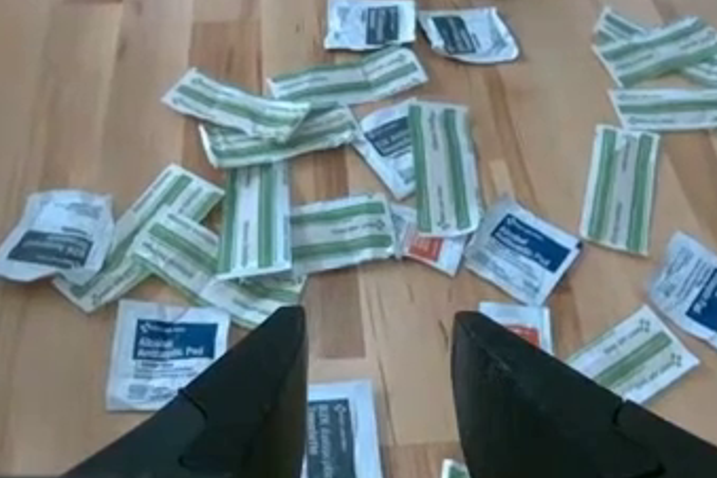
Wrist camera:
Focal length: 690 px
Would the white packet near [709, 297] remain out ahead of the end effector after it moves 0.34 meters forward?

no

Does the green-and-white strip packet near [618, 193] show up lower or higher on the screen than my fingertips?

higher

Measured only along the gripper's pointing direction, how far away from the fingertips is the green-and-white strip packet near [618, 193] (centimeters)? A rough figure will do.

25

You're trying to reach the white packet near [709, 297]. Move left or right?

right

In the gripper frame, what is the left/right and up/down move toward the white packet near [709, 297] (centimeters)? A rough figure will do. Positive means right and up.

(17, -9)

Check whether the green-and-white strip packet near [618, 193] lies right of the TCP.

yes

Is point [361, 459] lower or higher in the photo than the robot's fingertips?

lower

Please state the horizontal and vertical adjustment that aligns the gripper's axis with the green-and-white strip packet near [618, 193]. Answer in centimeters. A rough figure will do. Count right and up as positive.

(14, -5)

